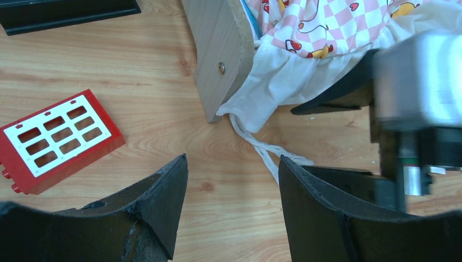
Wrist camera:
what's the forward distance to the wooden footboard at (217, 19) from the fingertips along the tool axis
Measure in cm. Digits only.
14
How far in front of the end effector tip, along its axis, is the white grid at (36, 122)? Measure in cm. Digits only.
7
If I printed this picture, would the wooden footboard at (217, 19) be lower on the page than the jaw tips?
no
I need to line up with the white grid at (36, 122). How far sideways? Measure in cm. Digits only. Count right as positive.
-19
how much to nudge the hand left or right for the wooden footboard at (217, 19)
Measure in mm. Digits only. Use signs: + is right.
-16
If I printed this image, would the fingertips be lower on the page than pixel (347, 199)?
no
